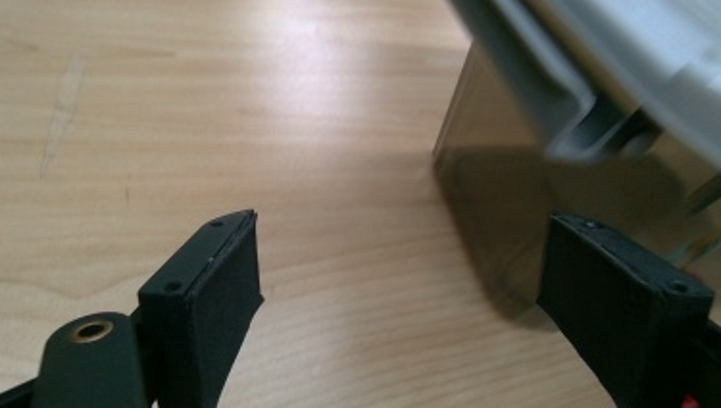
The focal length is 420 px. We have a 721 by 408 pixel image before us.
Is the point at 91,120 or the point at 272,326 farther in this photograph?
the point at 91,120

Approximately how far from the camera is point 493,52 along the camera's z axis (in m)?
0.131

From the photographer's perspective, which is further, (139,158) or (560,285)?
(139,158)

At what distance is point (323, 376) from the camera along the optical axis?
162 millimetres

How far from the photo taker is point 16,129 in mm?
199

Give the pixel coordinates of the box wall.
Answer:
(493, 214)

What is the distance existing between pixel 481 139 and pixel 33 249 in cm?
20.4

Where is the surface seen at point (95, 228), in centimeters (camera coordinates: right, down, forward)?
(-11.3, 1.0, 17.7)

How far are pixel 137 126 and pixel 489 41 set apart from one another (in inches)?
7.01

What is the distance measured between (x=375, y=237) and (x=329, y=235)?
0.91 inches

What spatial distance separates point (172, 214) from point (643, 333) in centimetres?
18.0

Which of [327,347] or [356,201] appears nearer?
[327,347]

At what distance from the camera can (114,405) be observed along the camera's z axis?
4.8cm

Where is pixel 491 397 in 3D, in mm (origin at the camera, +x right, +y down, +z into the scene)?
(55, 81, 172)

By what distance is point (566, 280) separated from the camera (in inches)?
3.50

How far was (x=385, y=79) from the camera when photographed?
293 millimetres

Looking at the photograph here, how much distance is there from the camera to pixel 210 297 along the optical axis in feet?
0.231

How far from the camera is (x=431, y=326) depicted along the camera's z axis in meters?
0.185
